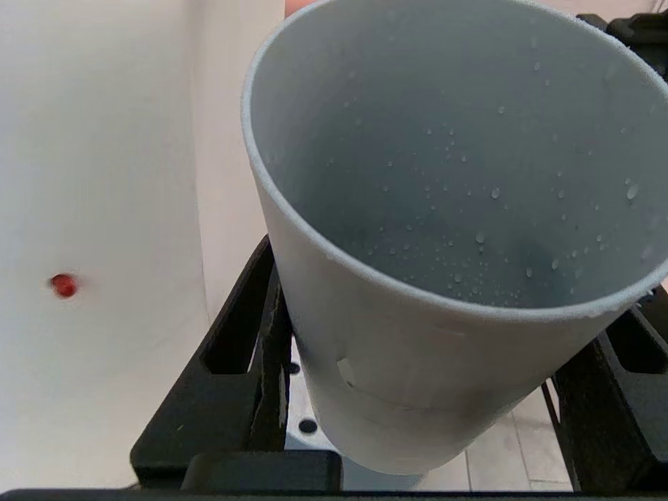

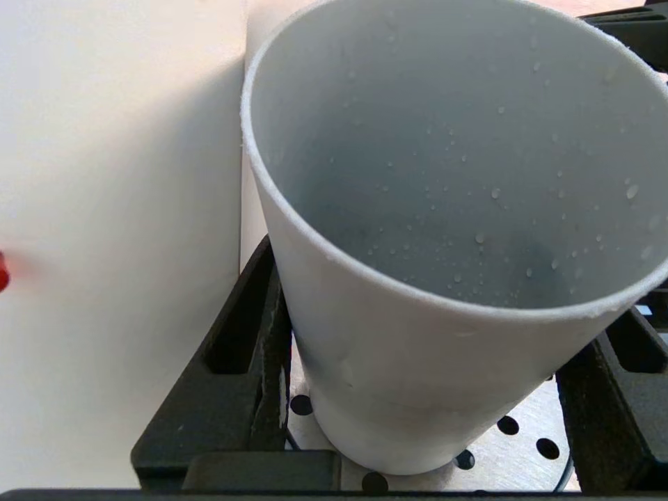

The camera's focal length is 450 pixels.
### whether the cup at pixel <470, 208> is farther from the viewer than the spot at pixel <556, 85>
yes

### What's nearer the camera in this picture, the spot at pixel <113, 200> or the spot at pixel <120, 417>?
the spot at pixel <113, 200>

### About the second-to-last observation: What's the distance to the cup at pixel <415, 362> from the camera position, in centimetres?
about 6.3 centimeters

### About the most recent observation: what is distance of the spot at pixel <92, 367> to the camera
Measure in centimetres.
about 9.2 centimeters

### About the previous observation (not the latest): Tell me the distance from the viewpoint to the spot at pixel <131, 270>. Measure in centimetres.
about 14.3 centimeters

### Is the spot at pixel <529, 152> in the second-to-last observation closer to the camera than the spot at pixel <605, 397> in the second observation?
no

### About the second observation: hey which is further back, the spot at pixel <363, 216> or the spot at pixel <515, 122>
the spot at pixel <363, 216>

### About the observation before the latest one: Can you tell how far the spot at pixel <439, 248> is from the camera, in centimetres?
about 13.8 centimeters

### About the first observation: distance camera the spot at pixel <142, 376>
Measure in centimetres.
about 17.1 centimeters

